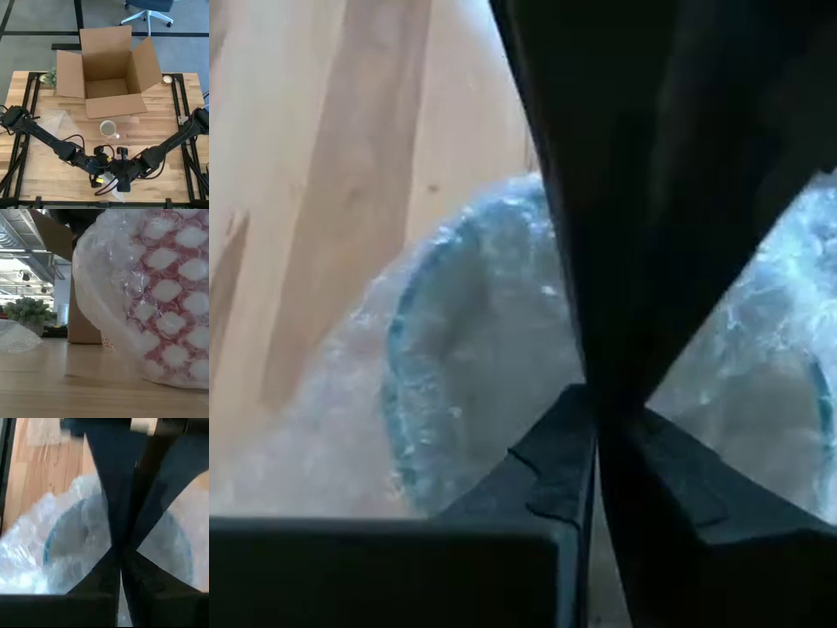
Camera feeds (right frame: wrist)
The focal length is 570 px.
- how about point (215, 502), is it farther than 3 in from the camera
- Yes.
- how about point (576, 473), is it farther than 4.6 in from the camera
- No.
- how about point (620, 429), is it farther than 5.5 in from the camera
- No.
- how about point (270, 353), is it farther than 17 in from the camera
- No.
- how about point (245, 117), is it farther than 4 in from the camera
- Yes.
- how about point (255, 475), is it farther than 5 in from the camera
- Yes.
